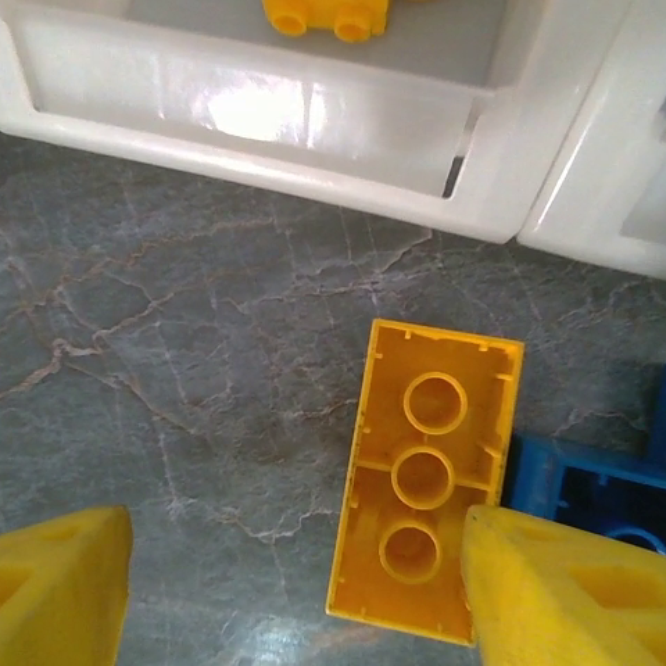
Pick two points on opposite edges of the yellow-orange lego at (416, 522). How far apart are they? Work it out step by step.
Real size ~ 6.3 cm
Edge pixels: (399, 629), (449, 330)
Apparent size = sqrt((449 - 399)**2 + (629 - 330)**2) = 303 px
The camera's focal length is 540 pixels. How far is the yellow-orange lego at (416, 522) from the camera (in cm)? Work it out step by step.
Depth = focal length * real size / apparent size = 540 * 6.3 / 303 = 11.2 cm
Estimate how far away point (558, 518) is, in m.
0.10
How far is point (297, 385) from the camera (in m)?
0.14
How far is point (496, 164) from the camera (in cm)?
9.7
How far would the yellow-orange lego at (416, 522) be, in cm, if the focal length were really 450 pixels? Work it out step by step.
Depth = focal length * real size / apparent size = 450 * 6.3 / 303 = 9.4 cm
